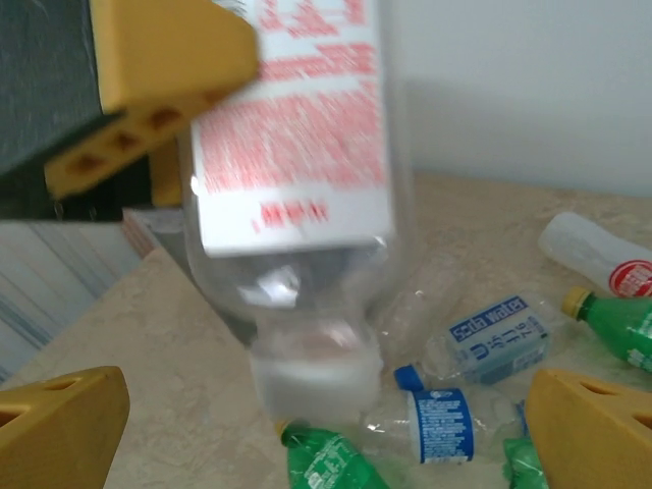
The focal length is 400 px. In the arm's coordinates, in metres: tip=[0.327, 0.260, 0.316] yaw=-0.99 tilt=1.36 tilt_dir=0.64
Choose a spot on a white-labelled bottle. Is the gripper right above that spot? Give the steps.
White-labelled bottle: pixel (612, 262)
Where the gripper would land: below the picture
Offset right in the picture ≈ 0.228 m
Offset up in the picture ≈ 0.250 m
Picture right, in the arm's axes = (cos(yaw), sin(yaw)) = (cos(-0.99), sin(-0.99)) = (0.549, -0.836)
Picture up, in the arm's axes = (-sin(yaw), cos(yaw)) = (0.836, 0.549)
Move = offset right * picture right + offset up * picture up = 0.228 * (0.549, -0.836) + 0.250 * (0.836, 0.549) = (0.334, -0.053) m
New position = tip + move = (0.327, 0.260) + (0.334, -0.053) = (0.661, 0.207) m
Length of the move = sqrt(0.334^2 + (-0.053)^2) = 0.338 m
Lined up (within 0.02 m)? 0.338 >= 0.02, so no
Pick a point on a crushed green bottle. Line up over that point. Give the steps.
Crushed green bottle: pixel (621, 321)
Where the gripper would land: below the picture
Offset right in the picture ≈ 0.200 m
Offset up in the picture ≈ 0.179 m
Picture right, in the arm's axes = (cos(yaw), sin(yaw)) = (cos(-0.99), sin(-0.99)) = (0.549, -0.836)
Picture up, in the arm's axes = (-sin(yaw), cos(yaw)) = (0.836, 0.549)
Move = offset right * picture right + offset up * picture up = 0.200 * (0.549, -0.836) + 0.179 * (0.836, 0.549) = (0.259, -0.069) m
New position = tip + move = (0.327, 0.260) + (0.259, -0.069) = (0.586, 0.191) m
Length of the move = sqrt(0.259^2 + (-0.069)^2) = 0.268 m
Lined up already (within 0.02 m)? 0.268 >= 0.02, so no
